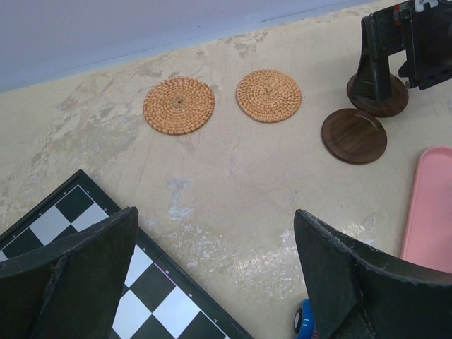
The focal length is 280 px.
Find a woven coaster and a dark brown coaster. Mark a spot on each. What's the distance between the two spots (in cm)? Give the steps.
Woven coaster: at (179, 105), depth: about 41.3 cm
Dark brown coaster: at (354, 135), depth: about 38.2 cm
Gap in the image plane: about 25.3 cm
Depth gap = 41.3 - 38.2 = 3.1 cm
Total distance = sqrt(gap in the image plane^2 + depth gap^2) = sqrt(25.3^2 + 3.1^2) = 25.5 cm
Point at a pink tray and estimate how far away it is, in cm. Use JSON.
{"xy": [427, 243], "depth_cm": 32.2}
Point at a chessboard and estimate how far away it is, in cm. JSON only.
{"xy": [164, 305], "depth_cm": 28.4}
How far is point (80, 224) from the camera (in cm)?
32.2
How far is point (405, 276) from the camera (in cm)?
6.5
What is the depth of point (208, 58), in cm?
45.9
